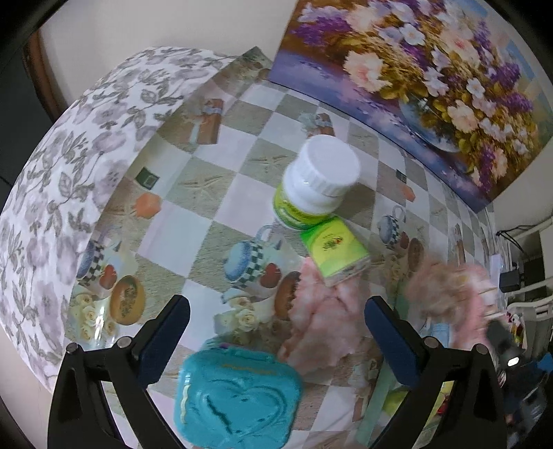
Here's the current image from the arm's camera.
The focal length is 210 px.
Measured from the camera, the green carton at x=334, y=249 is 18.8 cm away.
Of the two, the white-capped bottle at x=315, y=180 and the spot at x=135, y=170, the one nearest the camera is the white-capped bottle at x=315, y=180.
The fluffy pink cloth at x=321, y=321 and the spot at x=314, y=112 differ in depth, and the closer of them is the fluffy pink cloth at x=321, y=321.
